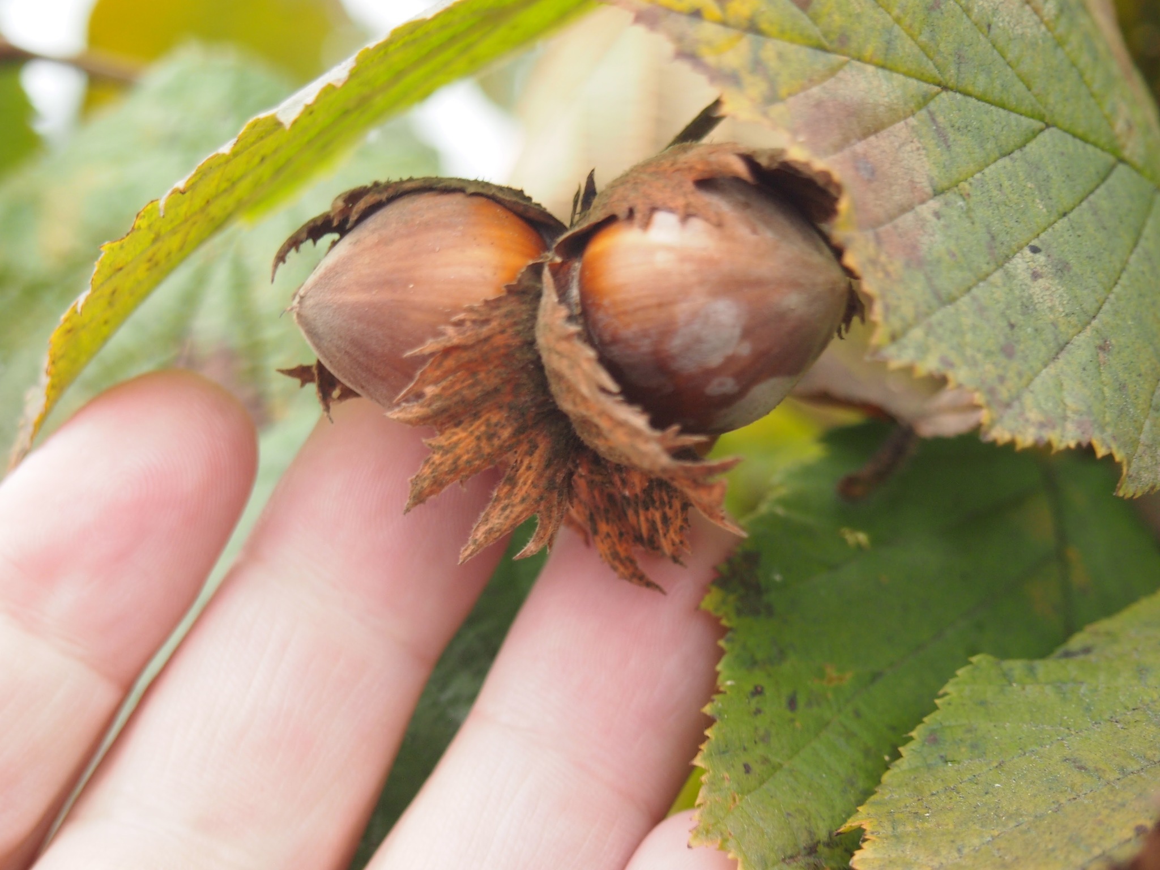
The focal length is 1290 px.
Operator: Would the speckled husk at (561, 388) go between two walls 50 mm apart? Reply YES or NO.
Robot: YES
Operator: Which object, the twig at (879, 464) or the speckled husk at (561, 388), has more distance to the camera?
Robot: twig
